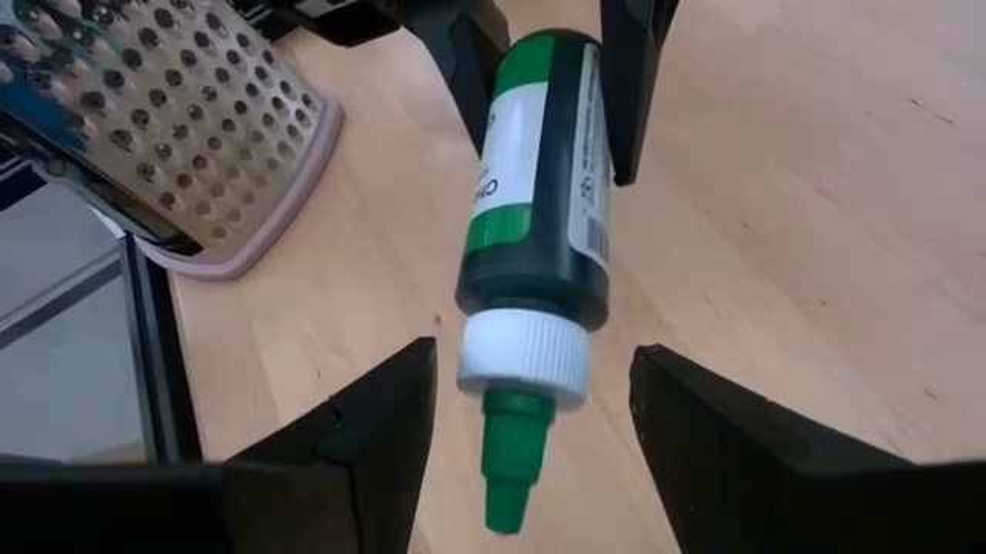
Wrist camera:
gripper-frame offset to the nozzle at pixel 512,451	Left: 6 mm, down: 8 mm, back: 21 mm.
sideways offset of the cap at pixel 524,353 from fingertips	Left: 4 mm.
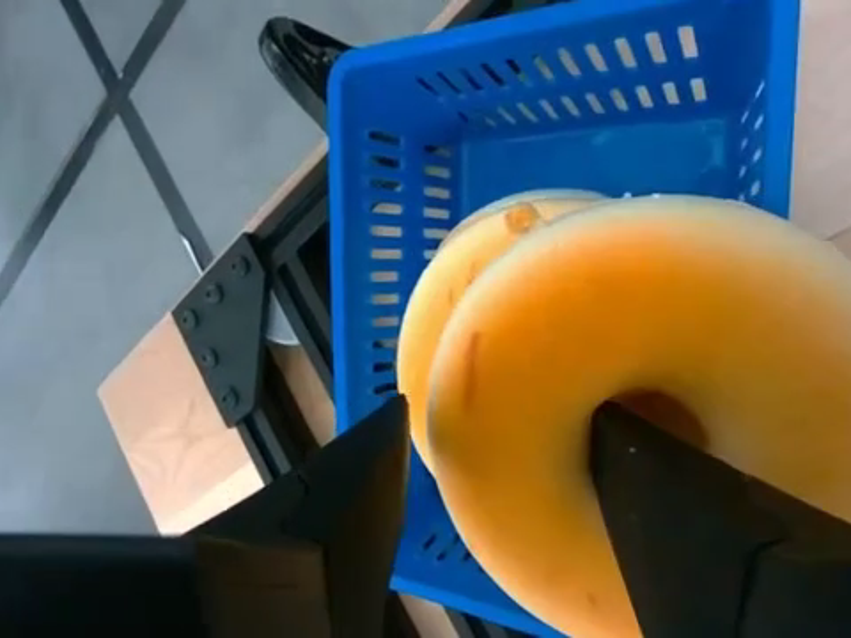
gripper-frame offset to the blue slotted basket at pixel 405,195	Left: 23 mm, up: 31 mm, forward: 91 mm.
